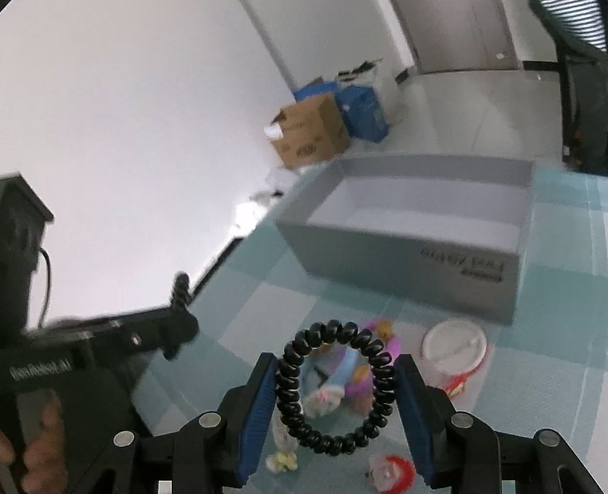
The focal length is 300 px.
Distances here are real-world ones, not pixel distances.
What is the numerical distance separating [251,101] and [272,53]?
1.015ft

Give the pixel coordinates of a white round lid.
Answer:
(453, 342)

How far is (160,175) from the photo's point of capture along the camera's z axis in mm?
968

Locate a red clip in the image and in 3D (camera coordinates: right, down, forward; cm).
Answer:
(394, 475), at (4.2, 11.1, 11.2)

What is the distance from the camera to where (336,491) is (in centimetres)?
12.7

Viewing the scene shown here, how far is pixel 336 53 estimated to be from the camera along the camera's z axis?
1527 millimetres

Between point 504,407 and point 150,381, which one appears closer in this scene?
point 504,407

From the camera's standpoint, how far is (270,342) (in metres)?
0.236

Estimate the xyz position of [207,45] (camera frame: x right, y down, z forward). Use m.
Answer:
(-0.403, -0.809, 0.975)

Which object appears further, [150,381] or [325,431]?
[150,381]

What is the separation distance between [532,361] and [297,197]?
0.706 ft

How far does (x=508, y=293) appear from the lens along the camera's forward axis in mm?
136

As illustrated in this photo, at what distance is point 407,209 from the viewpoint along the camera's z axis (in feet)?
0.886

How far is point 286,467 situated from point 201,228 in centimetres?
104.9

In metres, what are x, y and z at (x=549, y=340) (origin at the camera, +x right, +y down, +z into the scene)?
(0.144, 0.051, 0.129)

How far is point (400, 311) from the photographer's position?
0.201 m

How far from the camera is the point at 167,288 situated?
40.29 inches

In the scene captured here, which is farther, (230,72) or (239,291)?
(230,72)

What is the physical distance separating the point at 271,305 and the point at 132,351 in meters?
0.148
